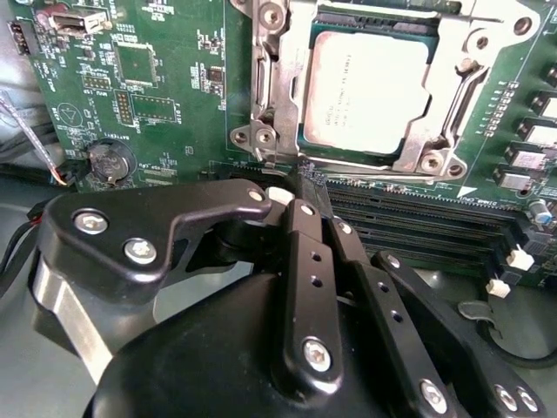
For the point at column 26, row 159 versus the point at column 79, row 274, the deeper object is the point at column 26, row 159.
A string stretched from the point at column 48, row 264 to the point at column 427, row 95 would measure one hundred twenty-six millimetres.
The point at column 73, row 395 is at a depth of one hundred thirty-two millimetres.
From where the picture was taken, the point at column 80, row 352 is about sixty-eight millimetres away.
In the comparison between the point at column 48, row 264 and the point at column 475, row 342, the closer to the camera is the point at column 48, row 264.
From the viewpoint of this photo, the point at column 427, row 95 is one hundred twenty-four millimetres away.
